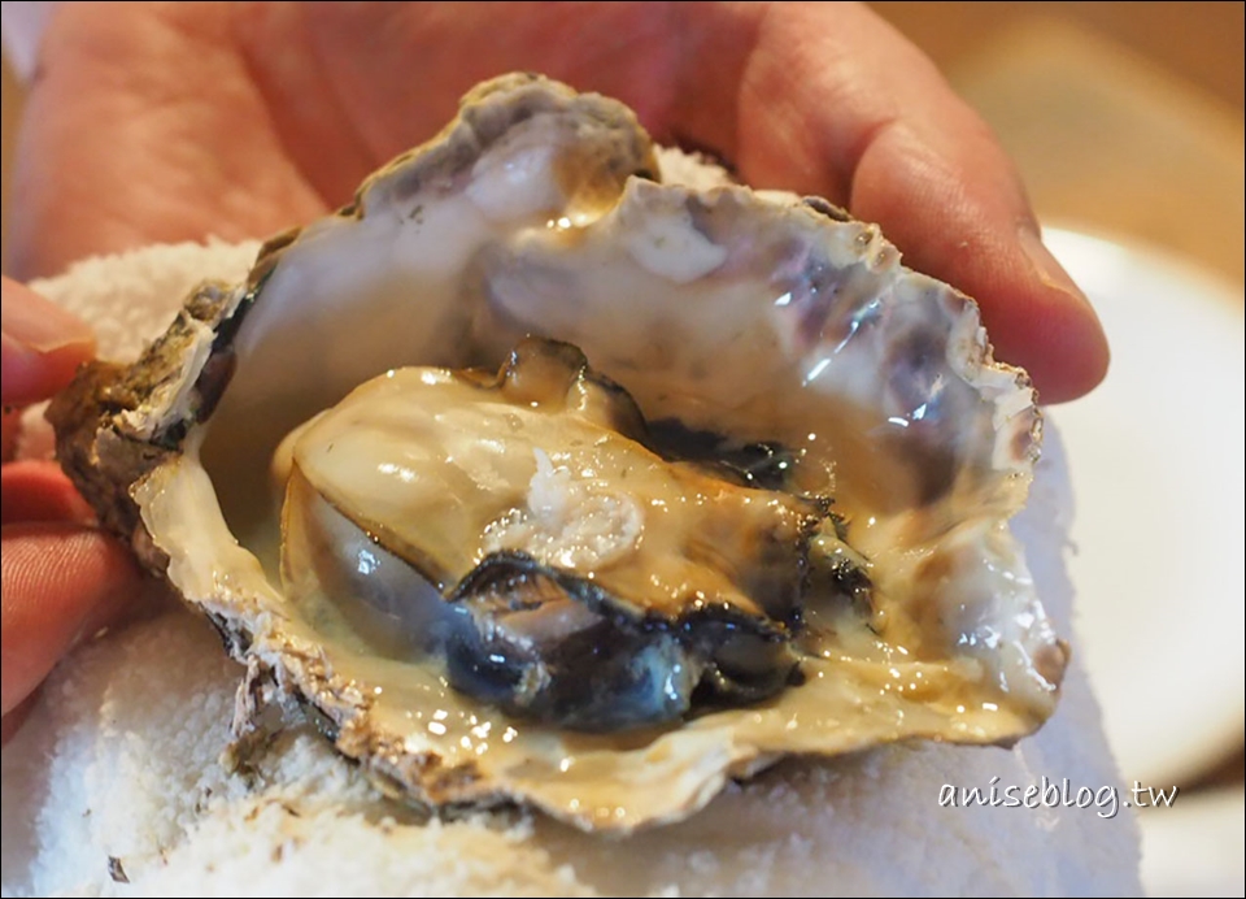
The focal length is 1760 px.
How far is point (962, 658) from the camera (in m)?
0.170
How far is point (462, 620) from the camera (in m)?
0.180
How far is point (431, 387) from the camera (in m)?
0.193
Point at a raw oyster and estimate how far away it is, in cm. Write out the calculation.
Pixel: (689, 364)
Opposite edges: (90, 372), (1009, 512)
Span in the image = sqrt((1009 - 90)^2 + (512 - 372)^2) = 930 px
Physical span: about 10.0 cm
Distance from the camera = focal length * physical span / span in the image = 1760 * 10.0 / 930 = 18.9 cm
